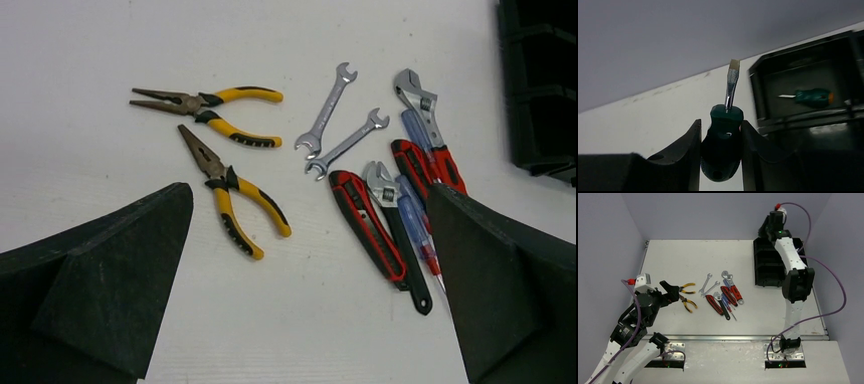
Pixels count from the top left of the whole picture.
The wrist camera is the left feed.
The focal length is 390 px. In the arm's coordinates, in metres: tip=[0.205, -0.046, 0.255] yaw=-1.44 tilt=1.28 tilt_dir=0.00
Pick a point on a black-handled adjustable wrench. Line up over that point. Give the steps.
Black-handled adjustable wrench: pixel (395, 223)
Spot straight below the gripper: (208, 257)
Offset right in the image ≈ 0.217 m
Offset up in the image ≈ 0.049 m
Image right, in the arm's axes = (cos(yaw), sin(yaw)) = (cos(-1.44), sin(-1.44)) = (0.130, -0.991)
Image up, in the arm's axes = (-sin(yaw), cos(yaw)) = (0.991, 0.130)
Move = offset right * image right + offset up * image up = 0.217 * (0.130, -0.991) + 0.049 * (0.991, 0.130) = (0.077, -0.209) m
New position = tip + move = (0.205, -0.046) + (0.077, -0.209) = (0.282, -0.255) m
Length of the move = sqrt(0.077^2 + (-0.209)^2) = 0.223 m
Lined up before moving (within 0.02 m)? 0.223 >= 0.02, so no
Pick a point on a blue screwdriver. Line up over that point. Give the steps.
Blue screwdriver: pixel (417, 228)
Spot straight below the gripper: (208, 257)
Offset right in the image ≈ 0.244 m
Offset up in the image ≈ 0.044 m
Image right, in the arm's axes = (cos(yaw), sin(yaw)) = (cos(-1.44), sin(-1.44)) = (0.130, -0.991)
Image up, in the arm's axes = (-sin(yaw), cos(yaw)) = (0.991, 0.130)
Move = offset right * image right + offset up * image up = 0.244 * (0.130, -0.991) + 0.044 * (0.991, 0.130) = (0.075, -0.236) m
New position = tip + move = (0.205, -0.046) + (0.075, -0.236) = (0.280, -0.282) m
Length of the move = sqrt(0.075^2 + (-0.236)^2) = 0.248 m
Lined up before moving (within 0.02 m)? 0.248 >= 0.02, so no
